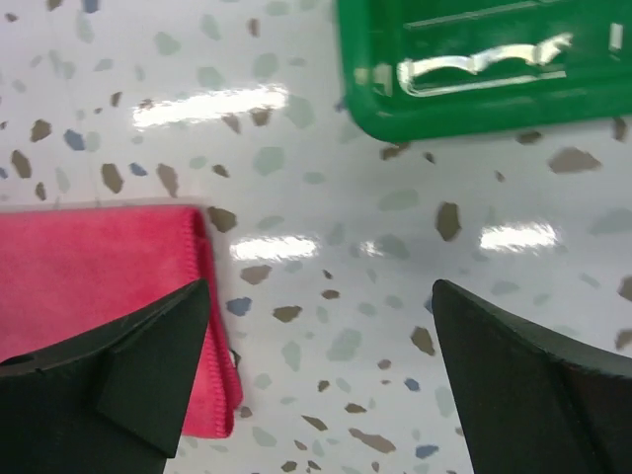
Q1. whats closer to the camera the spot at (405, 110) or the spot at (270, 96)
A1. The spot at (405, 110)

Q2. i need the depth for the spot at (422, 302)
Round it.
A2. 22 cm

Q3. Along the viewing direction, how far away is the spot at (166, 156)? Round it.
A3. 23 cm

